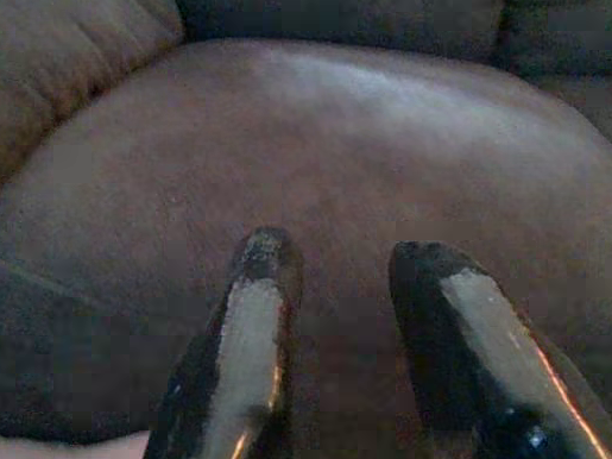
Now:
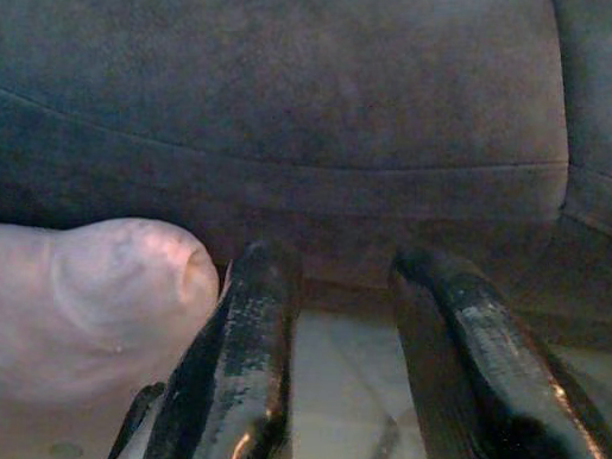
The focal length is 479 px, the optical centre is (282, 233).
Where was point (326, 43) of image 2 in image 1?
[410, 214]
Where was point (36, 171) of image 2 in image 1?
[60, 374]
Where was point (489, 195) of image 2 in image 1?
out of view
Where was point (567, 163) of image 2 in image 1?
out of view
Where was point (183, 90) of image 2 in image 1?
hidden
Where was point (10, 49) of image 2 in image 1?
[52, 231]
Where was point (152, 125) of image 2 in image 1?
[209, 313]
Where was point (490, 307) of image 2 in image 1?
on the gripper
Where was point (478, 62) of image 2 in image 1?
[588, 228]
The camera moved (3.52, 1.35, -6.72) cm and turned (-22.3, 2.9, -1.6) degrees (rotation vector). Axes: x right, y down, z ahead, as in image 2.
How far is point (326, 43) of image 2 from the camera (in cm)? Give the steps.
Same point in image 1: (410, 214)
Lens distortion: small
Corrected for the turn = (410, 214) rotated by (22.3, -2.9, 1.6) degrees = (398, 19)
Disparity in x = 398 − 326 = 72 px
Pixels from centre = 398 − 282 = 116 px
Depth = (focal length × move right − pixels from centre × move ahead) ÷ disparity = (479 × 3.52 − 116 × (-6.72)) ÷ 72 = (1686.08 − (-779.52)) ÷ 72 = 2465.6 ÷ 72 = 34.2 cm
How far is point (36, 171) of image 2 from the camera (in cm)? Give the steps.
Same point in image 1: (60, 374)
Lens distortion: small
Corrected for the turn = (60, 374) rotated by (22.3, -2.9, 1.6) degrees = (37, 178)
Disparity in y = 178 − 171 = 7 px, too small to triangulate
Estimated depth ≈ 35.5 cm
